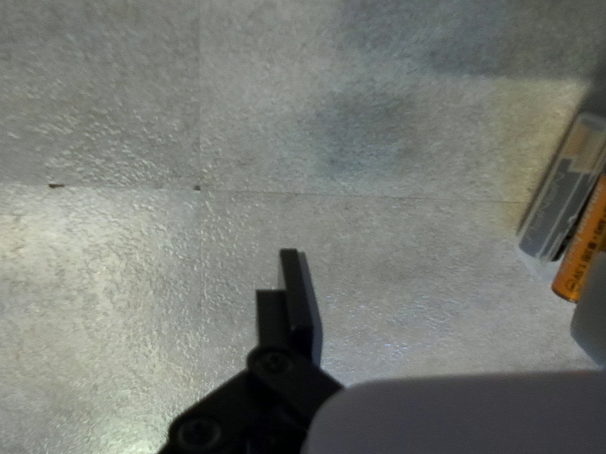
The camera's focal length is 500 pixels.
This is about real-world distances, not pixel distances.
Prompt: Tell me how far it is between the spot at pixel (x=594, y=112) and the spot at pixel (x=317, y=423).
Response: around 15.8 centimetres

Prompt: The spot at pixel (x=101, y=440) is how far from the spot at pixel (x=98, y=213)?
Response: around 13.1 centimetres

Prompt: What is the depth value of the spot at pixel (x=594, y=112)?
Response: around 18.3 centimetres

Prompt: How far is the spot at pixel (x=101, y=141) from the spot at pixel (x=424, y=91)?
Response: around 11.3 centimetres

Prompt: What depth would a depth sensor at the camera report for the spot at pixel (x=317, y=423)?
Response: around 7.6 centimetres

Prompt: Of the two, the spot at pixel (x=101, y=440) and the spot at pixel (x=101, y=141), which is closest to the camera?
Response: the spot at pixel (x=101, y=141)

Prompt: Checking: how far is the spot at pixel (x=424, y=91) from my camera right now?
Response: around 17.7 centimetres

